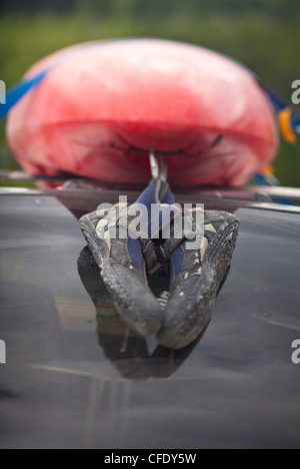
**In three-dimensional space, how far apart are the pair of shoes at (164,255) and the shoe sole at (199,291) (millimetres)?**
Between the pair of shoes at (164,255) and the shoe sole at (199,291), the distance is 141 millimetres.

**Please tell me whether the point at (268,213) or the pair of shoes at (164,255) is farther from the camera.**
Ranking the point at (268,213) and the pair of shoes at (164,255) by depth, the farther comes out as the point at (268,213).

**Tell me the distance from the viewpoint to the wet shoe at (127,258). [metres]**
From the viewpoint of this photo, the wet shoe at (127,258) is 1.351 metres away.

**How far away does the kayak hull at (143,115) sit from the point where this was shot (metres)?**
Measured from the camera, the kayak hull at (143,115) is 2.034 metres away.

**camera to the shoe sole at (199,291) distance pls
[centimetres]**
From the lens, the shoe sole at (199,291) is about 128.9 centimetres away.

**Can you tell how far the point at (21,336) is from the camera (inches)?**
In this image, the depth of the point at (21,336) is roughly 51.8 inches.

